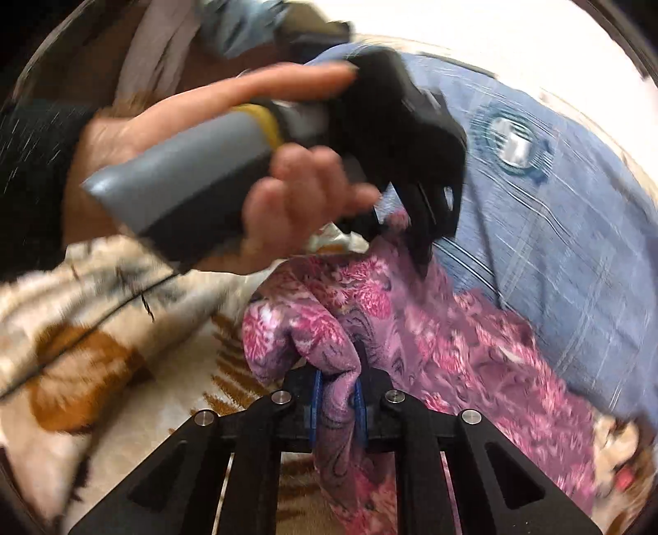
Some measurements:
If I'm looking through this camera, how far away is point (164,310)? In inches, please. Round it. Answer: 8
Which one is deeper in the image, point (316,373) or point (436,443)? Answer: point (316,373)
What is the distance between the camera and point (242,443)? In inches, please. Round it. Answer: 2
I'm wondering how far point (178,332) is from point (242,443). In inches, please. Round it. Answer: 7
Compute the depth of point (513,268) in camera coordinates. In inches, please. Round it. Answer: 12
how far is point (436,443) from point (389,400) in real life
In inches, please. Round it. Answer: 1
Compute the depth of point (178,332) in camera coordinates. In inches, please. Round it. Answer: 7
